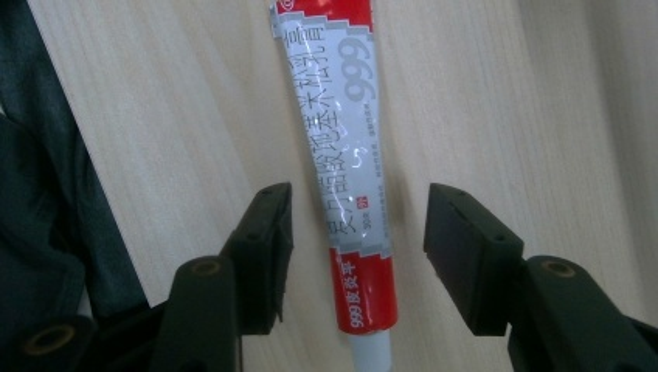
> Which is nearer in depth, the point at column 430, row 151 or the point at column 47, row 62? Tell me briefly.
The point at column 430, row 151.
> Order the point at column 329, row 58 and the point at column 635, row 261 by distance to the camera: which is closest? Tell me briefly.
Should be the point at column 329, row 58.
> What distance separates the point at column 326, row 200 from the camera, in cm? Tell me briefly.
9.9cm from the camera.
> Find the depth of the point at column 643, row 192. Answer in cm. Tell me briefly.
Depth: 12.2cm.
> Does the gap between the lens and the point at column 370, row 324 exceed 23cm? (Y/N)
N
